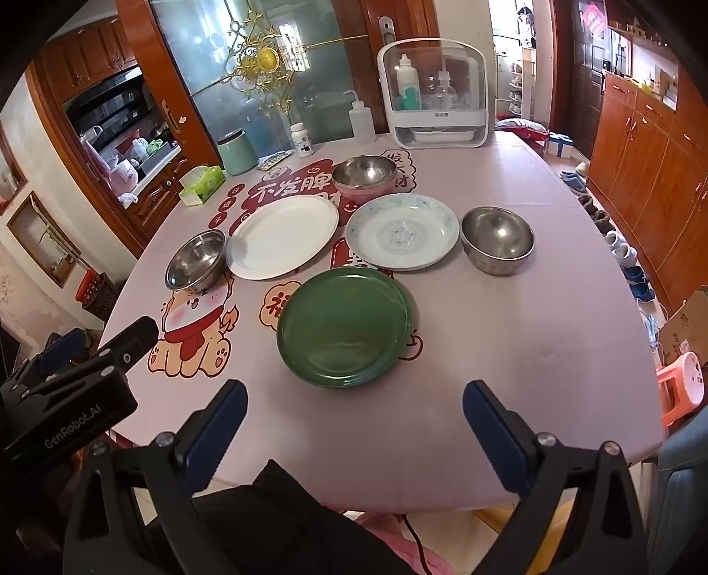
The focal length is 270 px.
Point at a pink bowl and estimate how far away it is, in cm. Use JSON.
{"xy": [367, 188], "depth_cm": 43.1}
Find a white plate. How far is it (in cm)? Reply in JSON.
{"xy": [283, 236], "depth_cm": 49.1}
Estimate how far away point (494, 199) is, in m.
0.45
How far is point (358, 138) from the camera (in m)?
0.66
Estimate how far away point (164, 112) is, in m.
0.60
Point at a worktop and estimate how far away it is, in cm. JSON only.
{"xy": [508, 354], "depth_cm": 28.9}
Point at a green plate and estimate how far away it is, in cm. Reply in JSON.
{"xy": [345, 327], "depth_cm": 35.1}
